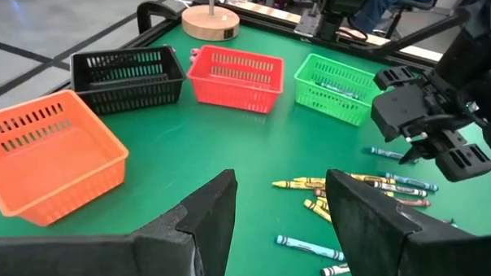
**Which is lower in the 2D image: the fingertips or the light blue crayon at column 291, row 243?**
the light blue crayon at column 291, row 243

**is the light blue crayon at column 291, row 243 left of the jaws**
no

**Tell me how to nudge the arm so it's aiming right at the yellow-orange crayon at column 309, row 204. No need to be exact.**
6cm to the right; 14cm down

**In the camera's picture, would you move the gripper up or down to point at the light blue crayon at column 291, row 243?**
down

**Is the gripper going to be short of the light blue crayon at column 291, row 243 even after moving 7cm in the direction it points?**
yes

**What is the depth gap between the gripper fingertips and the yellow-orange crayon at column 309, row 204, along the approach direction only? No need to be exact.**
~19cm

